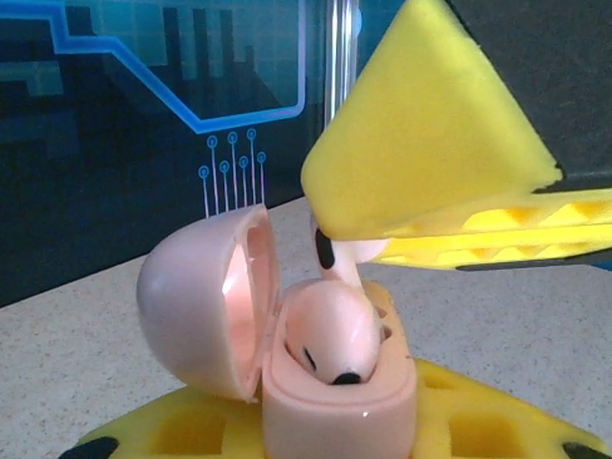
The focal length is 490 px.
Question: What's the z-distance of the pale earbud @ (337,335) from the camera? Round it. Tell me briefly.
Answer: Maybe 0.06 meters.

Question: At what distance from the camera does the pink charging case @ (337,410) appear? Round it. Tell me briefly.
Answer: I'd estimate 0.06 meters.

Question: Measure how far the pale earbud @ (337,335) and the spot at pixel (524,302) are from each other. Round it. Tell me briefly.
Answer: It's about 0.52 meters.

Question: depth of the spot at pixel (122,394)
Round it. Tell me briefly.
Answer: About 0.39 meters from the camera.

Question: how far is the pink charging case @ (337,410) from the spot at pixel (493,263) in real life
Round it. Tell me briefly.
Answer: Close to 0.07 meters.

